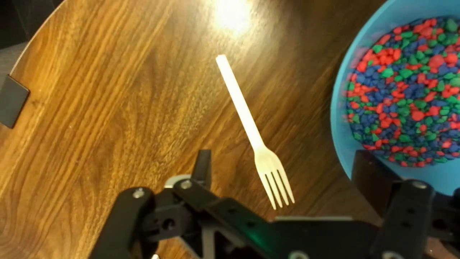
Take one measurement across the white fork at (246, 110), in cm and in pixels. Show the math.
Real size ≈ 14.4 cm
Edge pixels: (225, 56), (279, 192)
Size in the image = √((279 − 225)² + (192 − 56)²) = 146 px
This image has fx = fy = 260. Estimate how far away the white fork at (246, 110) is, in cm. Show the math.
Depth = focal length × real size / size in the image = 260 × 14.4 / 146 = 25.6 cm
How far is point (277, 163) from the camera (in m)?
0.26
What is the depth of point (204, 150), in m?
0.15
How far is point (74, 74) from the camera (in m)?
0.26
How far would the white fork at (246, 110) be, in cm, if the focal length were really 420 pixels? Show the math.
Depth = focal length × real size / size in the image = 420 × 14.4 / 146 = 41.4 cm
